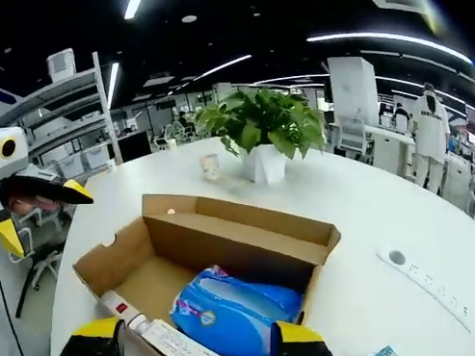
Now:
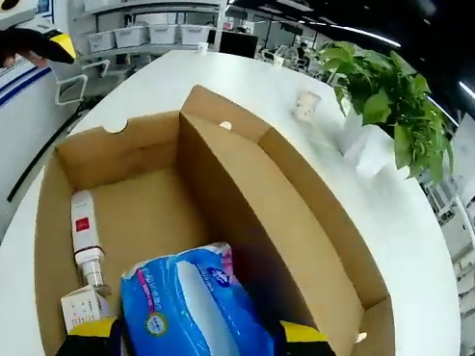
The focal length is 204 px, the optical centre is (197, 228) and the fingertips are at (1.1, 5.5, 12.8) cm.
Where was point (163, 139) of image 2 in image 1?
[141, 239]
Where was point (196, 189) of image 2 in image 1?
[178, 256]
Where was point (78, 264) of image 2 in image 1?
[134, 329]
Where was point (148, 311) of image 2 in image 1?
[197, 316]
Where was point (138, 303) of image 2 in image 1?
[188, 318]
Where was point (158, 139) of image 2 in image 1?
[138, 240]
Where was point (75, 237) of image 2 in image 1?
[121, 316]
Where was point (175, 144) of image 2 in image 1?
[149, 240]
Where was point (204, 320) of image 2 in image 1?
[234, 295]
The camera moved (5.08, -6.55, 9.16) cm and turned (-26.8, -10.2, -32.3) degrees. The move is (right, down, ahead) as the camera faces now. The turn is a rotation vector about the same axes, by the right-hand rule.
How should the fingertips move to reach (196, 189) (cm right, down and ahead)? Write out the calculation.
In image 1: (178, 256)
Lens distortion: small
With the camera's turn undone = (178, 256) rotated by (26.8, 10.2, 32.3) degrees = (228, 158)
Parallax in x = 228 - 196 = 32 px
Pixels from centre = 228 - 197 = 31 px
Depth = (focal length * move right - pixels from centre * move ahead) / parallax = (204 * 5.08 - 31 * 9.16) / 32 = (1036.32 - 283.96) / 32 = 752.36 / 32 = 23.5 cm
Right of the camera ~ -0.1 cm
Down from the camera ~ -4.7 cm
From the fingertips = (right, down, depth) - fingertips = (-0.1, -4.7, 23.5) - (1.1, 5.5, 12.8) = (-1.2, -10.2, 10.7) cm
Is that point where the fingertips would close? no
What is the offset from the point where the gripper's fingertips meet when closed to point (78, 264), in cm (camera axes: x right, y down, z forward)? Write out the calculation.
In image 1: (134, 329)
Lens distortion: large, but it has little effect on this depth
With the camera's turn undone = (134, 329) rotated by (26.8, 10.2, 32.3) degrees = (160, 196)
Parallax in x = 160 - 78 = 82 px
Pixels from centre = 160 - 197 = -37 px
Depth = (focal length * move right - pixels from centre * move ahead) / parallax = (204 * 5.08 - (-37) * 9.16) / 82 = (1036.32 - (-338.92)) / 82 = 1375.24 / 82 = 16.8 cm
Right of the camera ~ -11.3 cm
Down from the camera ~ 3.4 cm
From the fingertips = (right, down, depth) - fingertips = (-11.3, 3.4, 16.8) - (1.1, 5.5, 12.8) = (-12.4, -2.1, 4.0) cm
Is that point where the fingertips would close? no
